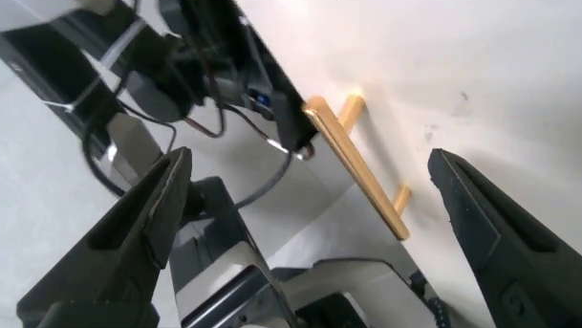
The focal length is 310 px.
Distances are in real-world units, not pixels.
How far is it from the point at x=250, y=146 over to the point at x=261, y=223? Roughly is fine.
approximately 268 mm

How far is it from the point at x=250, y=218 over to the point at x=306, y=260? Roughly is fine.
approximately 209 mm

How far is it from the point at x=298, y=205 over to the point at x=401, y=305? Roughly is fine.
approximately 490 mm

